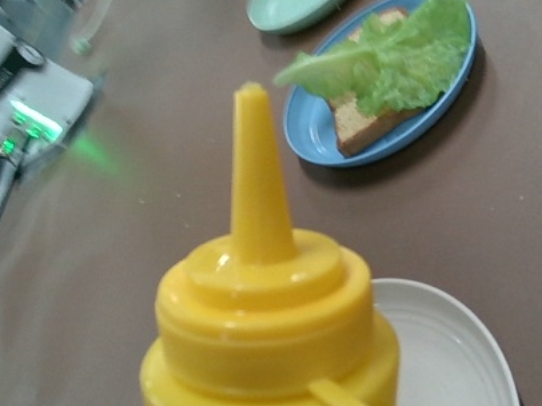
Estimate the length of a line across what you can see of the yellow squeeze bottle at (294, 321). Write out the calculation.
Physical size ≈ 4.3 cm
Endpoints: (156, 321), (386, 321)
Apparent size = 386 − 156 = 230 px
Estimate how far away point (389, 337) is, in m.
0.10
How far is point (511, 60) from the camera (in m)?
0.41
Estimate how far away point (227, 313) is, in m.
0.09
